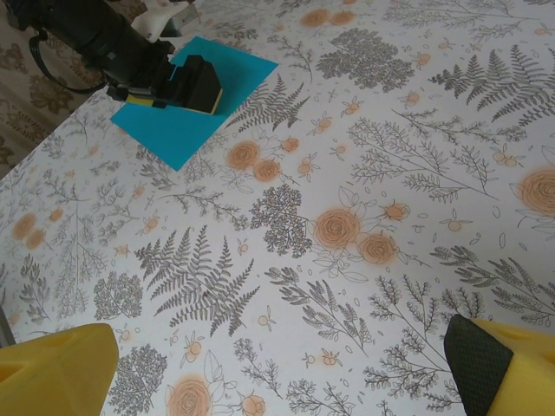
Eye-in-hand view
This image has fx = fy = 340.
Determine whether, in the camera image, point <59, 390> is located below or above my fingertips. below
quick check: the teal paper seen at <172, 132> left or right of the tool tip left
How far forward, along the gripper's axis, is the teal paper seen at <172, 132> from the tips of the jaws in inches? about 15.2 inches
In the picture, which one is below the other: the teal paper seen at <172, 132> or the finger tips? the finger tips
